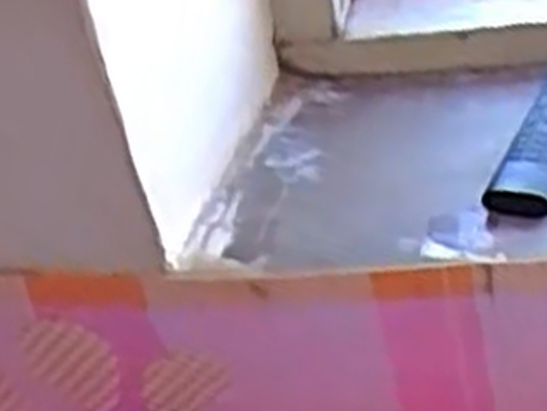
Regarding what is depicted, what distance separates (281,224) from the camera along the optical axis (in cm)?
82.6

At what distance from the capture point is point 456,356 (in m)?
0.791

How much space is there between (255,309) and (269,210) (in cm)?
6.8

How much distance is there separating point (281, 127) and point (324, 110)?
0.038 metres

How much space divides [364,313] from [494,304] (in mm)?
78

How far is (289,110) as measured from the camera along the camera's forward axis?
96.4 centimetres

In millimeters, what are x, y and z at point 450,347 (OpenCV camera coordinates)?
(106, 85, 788)

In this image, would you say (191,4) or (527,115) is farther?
(191,4)

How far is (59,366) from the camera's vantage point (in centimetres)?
86.4

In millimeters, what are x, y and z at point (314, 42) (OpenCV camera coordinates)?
(30, -118, 979)

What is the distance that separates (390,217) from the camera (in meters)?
0.834

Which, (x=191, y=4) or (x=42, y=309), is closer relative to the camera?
(x=42, y=309)

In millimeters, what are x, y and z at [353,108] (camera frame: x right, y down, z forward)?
(58, -69, 958)

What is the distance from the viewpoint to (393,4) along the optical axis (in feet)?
3.325

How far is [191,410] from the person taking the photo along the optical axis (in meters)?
0.880

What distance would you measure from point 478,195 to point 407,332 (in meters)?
0.096

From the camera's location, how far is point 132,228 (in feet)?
2.658

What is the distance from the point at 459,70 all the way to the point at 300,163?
0.487ft

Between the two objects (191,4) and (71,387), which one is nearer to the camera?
(71,387)

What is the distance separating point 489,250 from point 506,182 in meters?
0.049

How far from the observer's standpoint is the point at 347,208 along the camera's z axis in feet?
2.779
